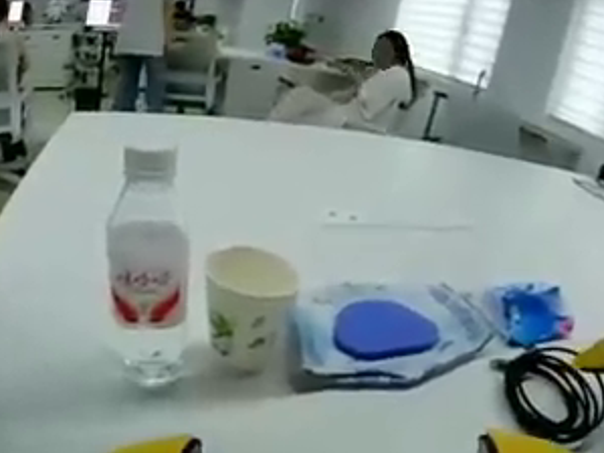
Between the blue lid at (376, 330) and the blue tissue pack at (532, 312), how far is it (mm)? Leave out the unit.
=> 228
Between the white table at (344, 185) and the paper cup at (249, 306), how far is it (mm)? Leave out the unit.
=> 519
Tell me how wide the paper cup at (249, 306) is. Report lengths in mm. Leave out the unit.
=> 60
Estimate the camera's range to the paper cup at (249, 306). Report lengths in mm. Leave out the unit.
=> 287
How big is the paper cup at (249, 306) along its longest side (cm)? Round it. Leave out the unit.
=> 10
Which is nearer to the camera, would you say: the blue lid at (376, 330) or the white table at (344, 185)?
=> blue lid
